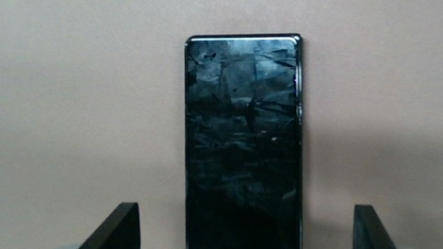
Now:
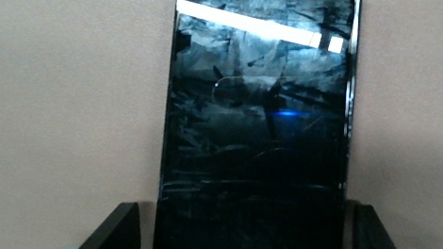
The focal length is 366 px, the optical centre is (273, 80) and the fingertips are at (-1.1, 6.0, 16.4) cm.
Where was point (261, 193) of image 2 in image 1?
[249, 170]
